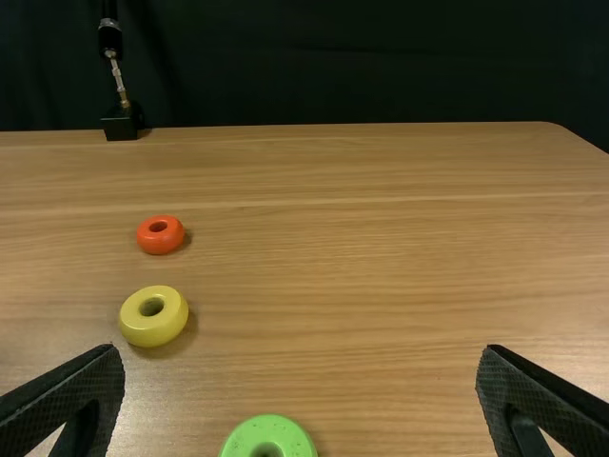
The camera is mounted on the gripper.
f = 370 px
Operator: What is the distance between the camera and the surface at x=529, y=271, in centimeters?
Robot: 32.6 cm.
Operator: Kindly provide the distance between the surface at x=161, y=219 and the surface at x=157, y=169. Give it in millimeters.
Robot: 149 mm.
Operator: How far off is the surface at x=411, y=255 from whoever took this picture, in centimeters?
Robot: 34.4 cm.
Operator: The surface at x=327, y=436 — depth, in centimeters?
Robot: 21.6 cm.
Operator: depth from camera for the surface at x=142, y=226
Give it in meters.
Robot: 0.349 m.
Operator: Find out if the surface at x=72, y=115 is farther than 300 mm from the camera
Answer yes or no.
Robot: Yes.
